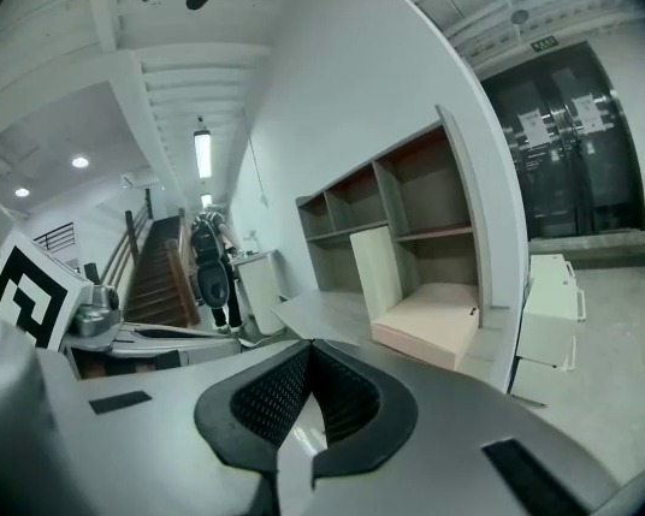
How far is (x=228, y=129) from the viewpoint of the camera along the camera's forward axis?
1897 millimetres

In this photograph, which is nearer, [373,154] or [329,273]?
[373,154]

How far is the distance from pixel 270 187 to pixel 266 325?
1.257 m

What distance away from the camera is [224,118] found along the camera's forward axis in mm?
1692

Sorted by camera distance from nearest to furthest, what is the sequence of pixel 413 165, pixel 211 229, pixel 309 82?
pixel 413 165 < pixel 309 82 < pixel 211 229

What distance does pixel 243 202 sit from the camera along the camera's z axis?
97.34 inches

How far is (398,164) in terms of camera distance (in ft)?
1.901

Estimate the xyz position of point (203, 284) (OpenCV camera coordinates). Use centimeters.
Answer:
(-114.5, 26.7, 156.8)

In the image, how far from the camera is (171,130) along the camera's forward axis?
57.79 inches

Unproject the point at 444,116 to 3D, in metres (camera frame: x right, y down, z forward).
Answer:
(0.305, -0.347, 0.326)

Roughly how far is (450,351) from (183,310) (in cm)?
297.5

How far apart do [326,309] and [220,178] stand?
3.359 metres

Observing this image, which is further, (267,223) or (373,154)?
(267,223)

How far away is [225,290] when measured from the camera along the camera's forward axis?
1.662 m

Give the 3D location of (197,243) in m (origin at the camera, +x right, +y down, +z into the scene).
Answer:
(-1.152, -0.124, 1.478)

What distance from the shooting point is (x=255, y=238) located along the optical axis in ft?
6.418

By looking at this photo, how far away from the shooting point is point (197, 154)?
173.2 centimetres

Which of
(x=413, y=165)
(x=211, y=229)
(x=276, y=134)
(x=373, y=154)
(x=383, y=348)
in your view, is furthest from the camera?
(x=211, y=229)

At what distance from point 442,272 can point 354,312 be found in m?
0.378

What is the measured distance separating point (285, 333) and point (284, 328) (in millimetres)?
55

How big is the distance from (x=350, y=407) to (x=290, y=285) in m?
1.780

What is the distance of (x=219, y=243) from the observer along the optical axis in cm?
157.2

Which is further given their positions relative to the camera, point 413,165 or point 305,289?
point 305,289
